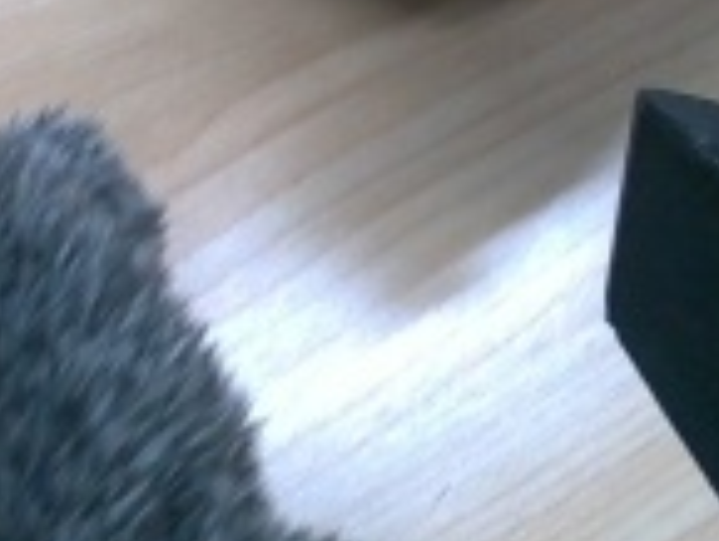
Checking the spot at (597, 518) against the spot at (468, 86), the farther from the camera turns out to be the spot at (468, 86).
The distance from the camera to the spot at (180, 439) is 17.4 cm.
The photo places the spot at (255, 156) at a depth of 21.2 cm.
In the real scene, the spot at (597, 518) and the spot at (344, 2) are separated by 11.8 cm, point to point.
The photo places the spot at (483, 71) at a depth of 23.4 cm.
